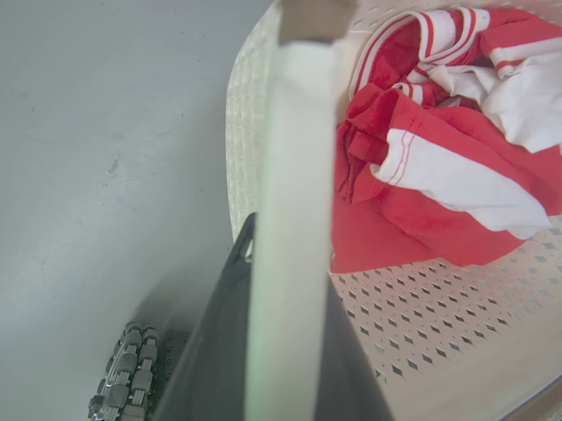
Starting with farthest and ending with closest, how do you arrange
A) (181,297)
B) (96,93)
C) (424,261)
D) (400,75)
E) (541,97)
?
1. (181,297)
2. (96,93)
3. (424,261)
4. (400,75)
5. (541,97)

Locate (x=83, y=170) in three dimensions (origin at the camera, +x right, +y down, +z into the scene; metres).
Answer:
(-0.251, -0.051, 0.360)

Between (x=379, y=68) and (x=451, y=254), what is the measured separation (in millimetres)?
162

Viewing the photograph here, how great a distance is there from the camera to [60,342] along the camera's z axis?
402 millimetres

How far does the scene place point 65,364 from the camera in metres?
0.41

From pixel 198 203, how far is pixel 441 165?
0.30 m

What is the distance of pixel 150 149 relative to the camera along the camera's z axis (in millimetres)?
373

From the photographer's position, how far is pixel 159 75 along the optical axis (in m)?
0.34

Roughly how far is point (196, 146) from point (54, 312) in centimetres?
30.3

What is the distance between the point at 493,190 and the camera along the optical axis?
18.1 centimetres

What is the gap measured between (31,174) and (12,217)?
6.1 cm

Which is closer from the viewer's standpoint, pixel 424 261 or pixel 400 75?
pixel 400 75

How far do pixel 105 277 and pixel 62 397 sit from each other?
0.20m

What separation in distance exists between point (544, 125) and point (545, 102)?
0.047 ft

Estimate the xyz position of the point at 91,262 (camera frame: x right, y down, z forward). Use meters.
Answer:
(-0.257, 0.070, 0.389)

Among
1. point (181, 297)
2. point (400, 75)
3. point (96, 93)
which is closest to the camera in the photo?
point (400, 75)

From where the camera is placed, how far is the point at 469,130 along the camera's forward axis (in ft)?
0.59

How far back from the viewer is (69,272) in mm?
384

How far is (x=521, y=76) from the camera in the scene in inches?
6.59

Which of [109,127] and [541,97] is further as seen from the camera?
[109,127]

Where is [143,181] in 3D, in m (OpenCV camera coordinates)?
(-0.184, -0.039, 0.381)

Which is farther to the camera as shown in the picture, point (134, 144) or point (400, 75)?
point (134, 144)

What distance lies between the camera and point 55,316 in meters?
0.39
